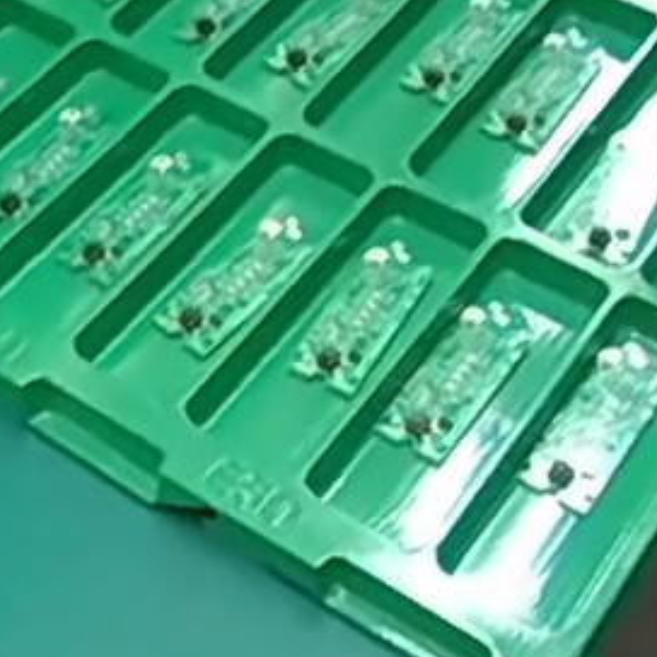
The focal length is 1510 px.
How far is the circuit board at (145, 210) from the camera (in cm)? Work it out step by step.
Edge pixels: (76, 273), (196, 158)
Physical size ~ 5.4 cm
Size in the image = sqrt((196 - 76)**2 + (273 - 158)**2) = 166 px
Distance = focal length * physical size / size in the image = 1510 * 5.4 / 166 = 49.1 cm
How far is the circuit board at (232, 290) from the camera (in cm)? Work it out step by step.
Edge pixels: (164, 335), (300, 218)
Physical size ~ 5.6 cm
Size in the image = sqrt((300 - 164)**2 + (335 - 218)**2) = 179 px
Distance = focal length * physical size / size in the image = 1510 * 5.6 / 179 = 47.2 cm
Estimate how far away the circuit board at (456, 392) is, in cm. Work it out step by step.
Edge pixels: (514, 304), (405, 446)
Physical size ~ 5.3 cm
Size in the image = sqrt((514 - 405)**2 + (446 - 304)**2) = 179 px
Distance = focal length * physical size / size in the image = 1510 * 5.3 / 179 = 44.7 cm
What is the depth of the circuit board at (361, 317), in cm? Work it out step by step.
Edge pixels: (405, 245), (313, 382)
Physical size ~ 5.0 cm
Size in the image = sqrt((405 - 313)**2 + (382 - 245)**2) = 165 px
Distance = focal length * physical size / size in the image = 1510 * 5.0 / 165 = 45.8 cm
